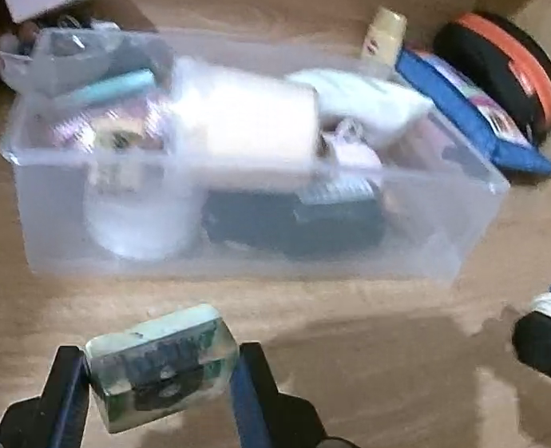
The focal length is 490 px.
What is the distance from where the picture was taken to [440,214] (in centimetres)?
25.8

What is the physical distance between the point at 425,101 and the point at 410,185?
0.101 m

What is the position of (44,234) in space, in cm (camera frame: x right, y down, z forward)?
(-10.1, 0.4, 19.9)

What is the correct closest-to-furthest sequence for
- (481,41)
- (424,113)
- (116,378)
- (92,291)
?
1. (116,378)
2. (92,291)
3. (424,113)
4. (481,41)

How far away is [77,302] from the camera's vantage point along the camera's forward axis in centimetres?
21.1

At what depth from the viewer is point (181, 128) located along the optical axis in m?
0.198

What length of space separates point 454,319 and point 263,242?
0.129 metres

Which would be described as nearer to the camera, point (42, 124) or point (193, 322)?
point (193, 322)

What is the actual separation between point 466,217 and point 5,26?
1.070 feet

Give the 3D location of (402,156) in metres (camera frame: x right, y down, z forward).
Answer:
(0.094, -0.048, 0.347)

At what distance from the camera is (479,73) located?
447 millimetres

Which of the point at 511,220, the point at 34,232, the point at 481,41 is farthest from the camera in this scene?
the point at 481,41

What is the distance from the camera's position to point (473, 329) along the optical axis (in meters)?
0.276

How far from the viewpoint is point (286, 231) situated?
23.8cm

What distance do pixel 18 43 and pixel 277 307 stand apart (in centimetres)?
24.6

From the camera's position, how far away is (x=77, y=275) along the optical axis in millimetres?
222

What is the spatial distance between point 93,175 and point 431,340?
194 mm

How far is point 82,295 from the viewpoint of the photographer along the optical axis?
0.215m

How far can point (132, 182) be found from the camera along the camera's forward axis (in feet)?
0.631

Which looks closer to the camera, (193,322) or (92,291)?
(193,322)

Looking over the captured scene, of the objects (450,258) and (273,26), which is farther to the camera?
(273,26)

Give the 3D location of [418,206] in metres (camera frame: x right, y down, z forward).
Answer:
(0.075, -0.009, 0.249)

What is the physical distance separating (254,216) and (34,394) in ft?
0.405
